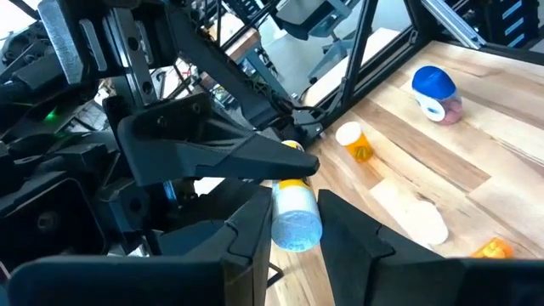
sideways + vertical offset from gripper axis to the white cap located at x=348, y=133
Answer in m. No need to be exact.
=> Right 0.12 meters and down 0.07 meters.
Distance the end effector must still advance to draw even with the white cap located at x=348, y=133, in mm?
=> About 370 millimeters.
